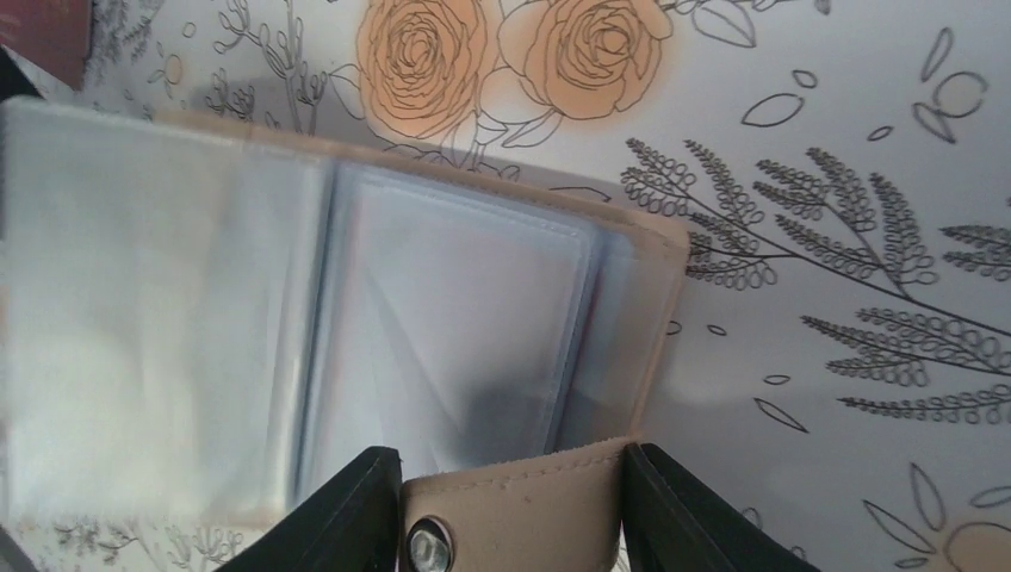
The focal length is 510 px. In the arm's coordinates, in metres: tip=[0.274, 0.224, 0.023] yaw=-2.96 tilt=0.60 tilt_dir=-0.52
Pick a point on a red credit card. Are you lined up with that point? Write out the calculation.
Red credit card: at (43, 24)
Going straight down, the gripper lands at: (518, 472)
Offset right in the picture ≈ -0.203 m
Offset up in the picture ≈ 0.130 m
Picture right, in the arm's axes = (cos(yaw), sin(yaw)) = (cos(-2.96), sin(-2.96)) = (-0.984, -0.181)
Picture up, in the arm's axes = (-sin(yaw), cos(yaw)) = (0.181, -0.984)
Move = offset right × picture right + offset up × picture up = -0.203 × (-0.984, -0.181) + 0.130 × (0.181, -0.984) = (0.223, -0.091) m
New position = tip + move = (0.274, 0.224) + (0.223, -0.091) = (0.497, 0.133) m
Distance to move = √(0.223² + (-0.091)²) = 0.241 m
Lined up (within 0.02 m)? 0.241 ≥ 0.02, so no
